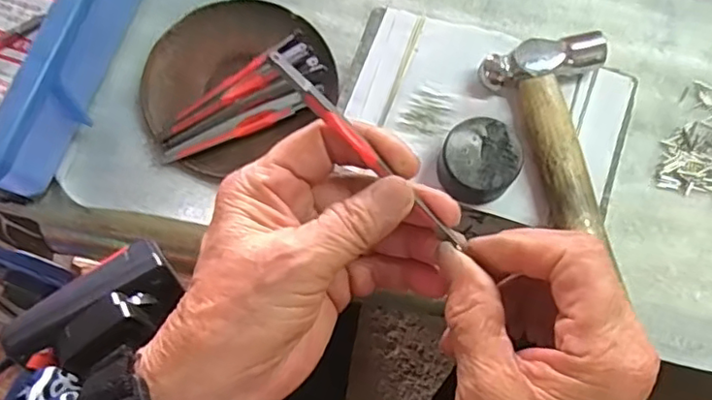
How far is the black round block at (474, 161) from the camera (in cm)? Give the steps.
Edges: (479, 116), (479, 205)
Actual size ~ 4.3 cm
Apparent size = 205 - 116 = 89 px
Focal length ~ 600 px
Depth = focal length * actual size / apparent size = 600 * 4.3 / 89 = 29.0 cm
